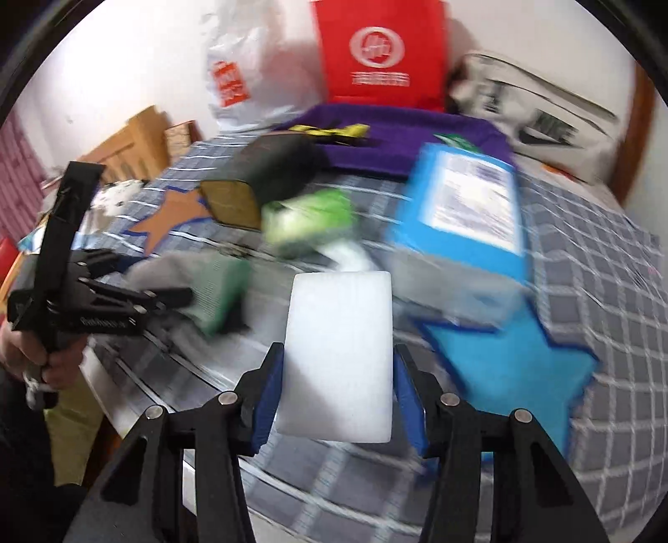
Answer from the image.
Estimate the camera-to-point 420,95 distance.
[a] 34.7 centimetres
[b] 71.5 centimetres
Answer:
a
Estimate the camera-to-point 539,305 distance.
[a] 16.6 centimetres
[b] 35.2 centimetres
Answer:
a
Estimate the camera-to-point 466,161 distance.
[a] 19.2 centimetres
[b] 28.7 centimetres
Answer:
a
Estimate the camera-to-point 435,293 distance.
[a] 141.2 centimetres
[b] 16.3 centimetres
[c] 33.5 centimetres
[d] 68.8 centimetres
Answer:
b
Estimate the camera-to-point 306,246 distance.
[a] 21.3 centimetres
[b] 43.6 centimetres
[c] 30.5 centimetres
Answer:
a
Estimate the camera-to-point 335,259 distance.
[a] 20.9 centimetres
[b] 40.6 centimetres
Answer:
a
